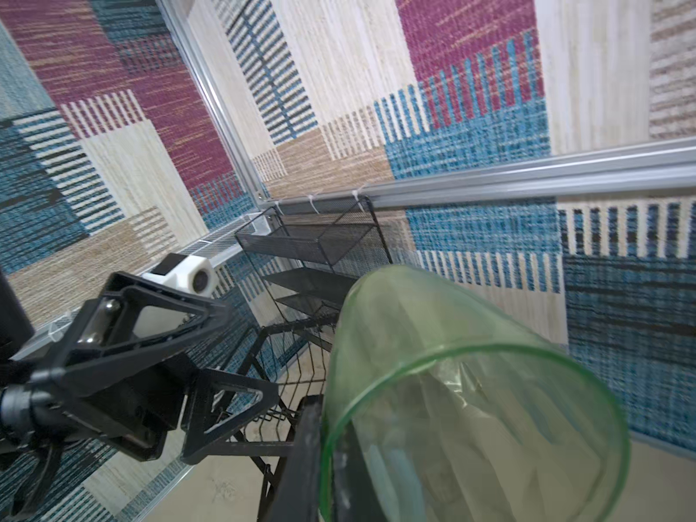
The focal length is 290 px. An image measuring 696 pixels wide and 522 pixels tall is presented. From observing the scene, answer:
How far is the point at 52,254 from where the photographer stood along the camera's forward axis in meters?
0.508

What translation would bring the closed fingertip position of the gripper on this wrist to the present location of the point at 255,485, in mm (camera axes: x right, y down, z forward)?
(-171, 351, 457)

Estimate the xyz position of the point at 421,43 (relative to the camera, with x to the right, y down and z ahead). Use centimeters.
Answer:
(8.9, -24.9, 36.6)

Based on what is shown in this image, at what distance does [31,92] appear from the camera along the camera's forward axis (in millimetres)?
473

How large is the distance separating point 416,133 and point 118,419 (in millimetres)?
444

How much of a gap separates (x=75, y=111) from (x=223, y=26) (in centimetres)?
32.3

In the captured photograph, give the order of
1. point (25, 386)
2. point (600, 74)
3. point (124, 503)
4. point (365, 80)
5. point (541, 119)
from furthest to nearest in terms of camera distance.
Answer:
point (124, 503) → point (365, 80) → point (541, 119) → point (600, 74) → point (25, 386)

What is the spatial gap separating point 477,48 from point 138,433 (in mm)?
463

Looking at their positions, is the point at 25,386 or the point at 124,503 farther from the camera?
the point at 124,503

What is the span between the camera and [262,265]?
82.4cm

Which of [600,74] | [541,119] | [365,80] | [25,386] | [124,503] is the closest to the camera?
[25,386]

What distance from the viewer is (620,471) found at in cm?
10.4

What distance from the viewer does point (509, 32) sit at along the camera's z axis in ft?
1.033

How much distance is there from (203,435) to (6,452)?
12.0cm

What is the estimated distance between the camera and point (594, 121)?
31.7 cm

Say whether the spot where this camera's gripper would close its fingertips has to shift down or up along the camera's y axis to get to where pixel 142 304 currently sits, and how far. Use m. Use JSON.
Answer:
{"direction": "up", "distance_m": 0.025}

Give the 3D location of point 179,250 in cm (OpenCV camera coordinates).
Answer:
(-40.2, -2.4, 66.8)

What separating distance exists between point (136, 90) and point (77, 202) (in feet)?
0.825

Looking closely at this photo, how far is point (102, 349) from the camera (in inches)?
5.52

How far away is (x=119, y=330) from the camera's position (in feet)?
0.512

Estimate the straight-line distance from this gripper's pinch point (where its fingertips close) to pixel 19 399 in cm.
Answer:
22.0

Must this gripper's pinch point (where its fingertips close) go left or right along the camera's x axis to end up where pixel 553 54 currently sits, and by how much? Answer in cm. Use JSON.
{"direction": "right", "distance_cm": 20.9}

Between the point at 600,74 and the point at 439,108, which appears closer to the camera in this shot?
the point at 600,74

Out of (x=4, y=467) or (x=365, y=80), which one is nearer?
(x=4, y=467)

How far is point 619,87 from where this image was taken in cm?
29.4

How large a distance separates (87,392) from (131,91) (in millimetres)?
674

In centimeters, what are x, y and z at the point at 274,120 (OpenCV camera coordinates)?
(-15.7, -27.6, 60.4)
